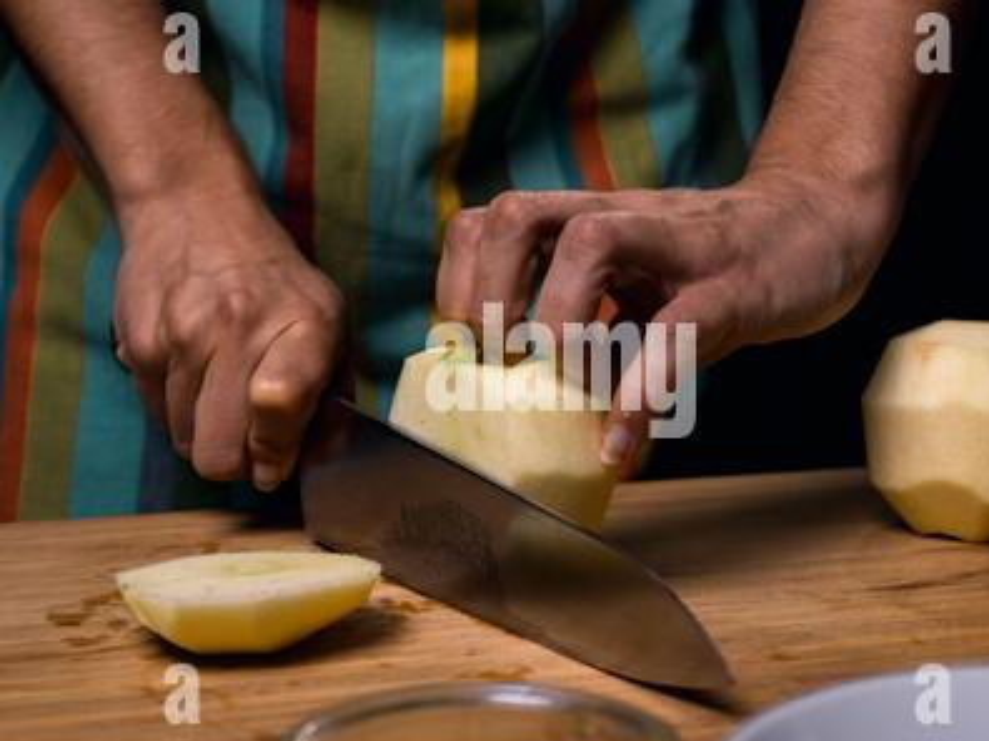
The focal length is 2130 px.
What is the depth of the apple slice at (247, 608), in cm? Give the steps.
Edges: (115, 580), (380, 580)
True size: about 6.4 cm
Size in the image = 380 - 115 = 265 px
Depth = focal length * true size / size in the image = 2130 * 6.4 / 265 = 51.4 cm
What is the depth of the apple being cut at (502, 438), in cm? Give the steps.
Edges: (397, 383), (615, 481)
True size: about 6.4 cm
Size in the image = sqrt((615 - 397)^2 + (481 - 383)^2) = 239 px
Depth = focal length * true size / size in the image = 2130 * 6.4 / 239 = 57.0 cm
